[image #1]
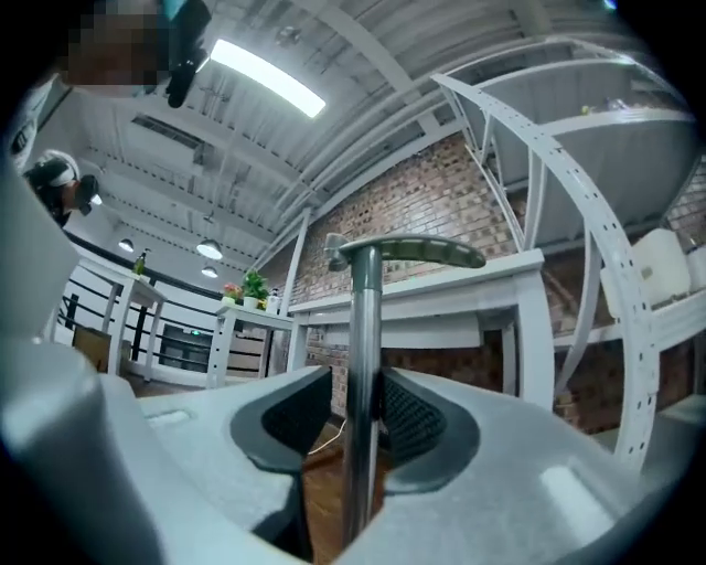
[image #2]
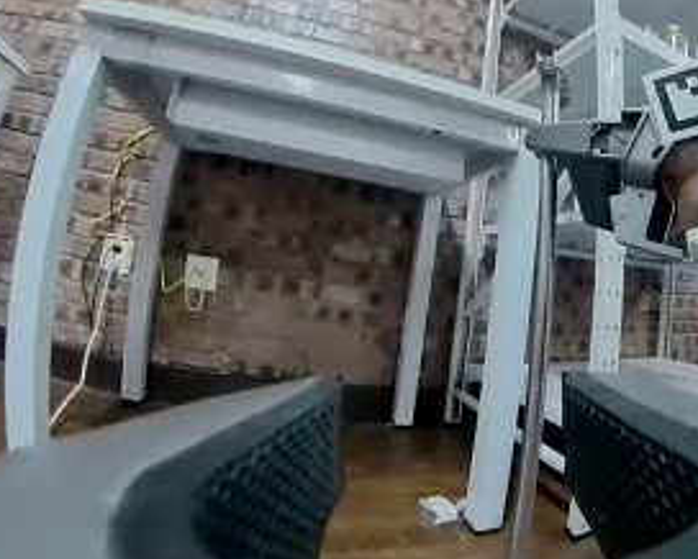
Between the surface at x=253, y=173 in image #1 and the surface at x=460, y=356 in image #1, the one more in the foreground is the surface at x=460, y=356 in image #1.
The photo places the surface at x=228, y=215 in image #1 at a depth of 3.0 m.
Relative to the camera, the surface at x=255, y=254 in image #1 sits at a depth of 4.8 m.
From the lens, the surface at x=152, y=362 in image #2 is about 1.1 m away.
